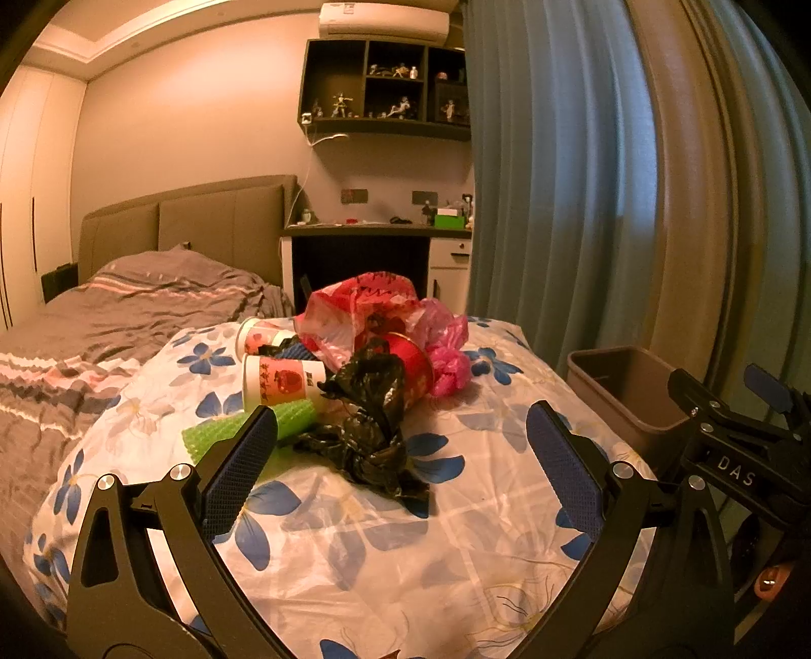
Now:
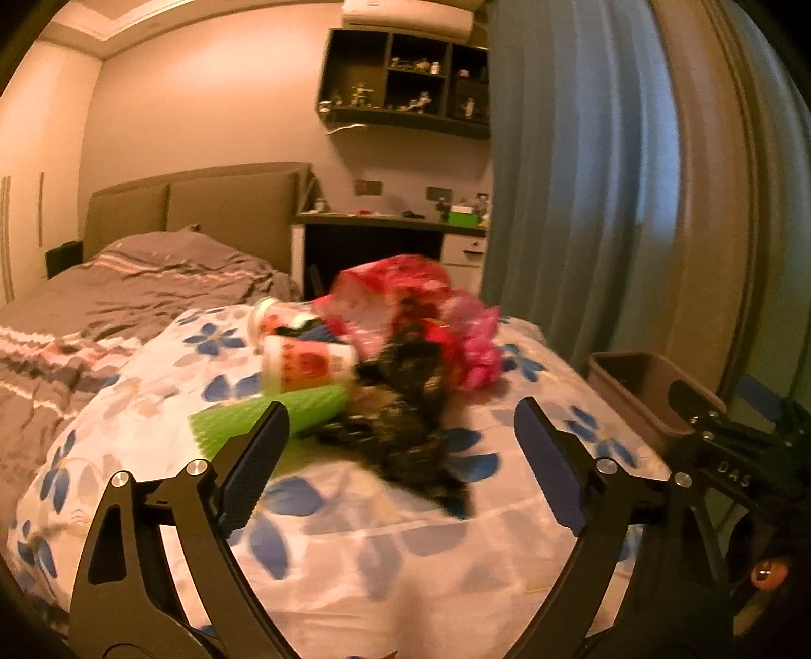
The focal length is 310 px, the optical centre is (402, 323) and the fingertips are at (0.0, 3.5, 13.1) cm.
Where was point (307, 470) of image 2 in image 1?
[286, 475]
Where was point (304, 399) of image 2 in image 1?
[279, 412]
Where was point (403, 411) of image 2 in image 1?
[362, 422]
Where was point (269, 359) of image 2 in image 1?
[248, 378]
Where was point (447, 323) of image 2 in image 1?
[411, 336]
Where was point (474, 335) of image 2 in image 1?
[442, 344]
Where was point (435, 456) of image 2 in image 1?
[394, 461]
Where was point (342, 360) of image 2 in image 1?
[313, 376]
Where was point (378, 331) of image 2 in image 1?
[348, 347]
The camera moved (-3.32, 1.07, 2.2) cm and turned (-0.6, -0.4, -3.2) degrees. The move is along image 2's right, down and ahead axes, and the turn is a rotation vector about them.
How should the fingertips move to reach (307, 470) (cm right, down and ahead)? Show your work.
In image 1: (286, 475)
Lens distortion: too large to triangulate
Depth ≈ 21.2 cm
Right of the camera ≈ -7.3 cm
Down from the camera ≈ 11.3 cm
Offset = (right, down, depth) − fingertips = (-7.3, 11.3, 21.2) − (0.0, 3.5, 13.1) = (-7.3, 7.8, 8.1) cm
Is that point where the fingertips would close? no
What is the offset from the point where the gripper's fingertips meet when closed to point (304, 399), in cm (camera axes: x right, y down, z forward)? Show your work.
In image 1: (279, 412)
Lens distortion: too large to triangulate
Depth ≈ 22.8 cm
Right of the camera ≈ -7.6 cm
Down from the camera ≈ 5.9 cm
Offset = (right, down, depth) − fingertips = (-7.6, 5.9, 22.8) − (0.0, 3.5, 13.1) = (-7.6, 2.4, 9.7) cm
Is that point where the fingertips would close? no
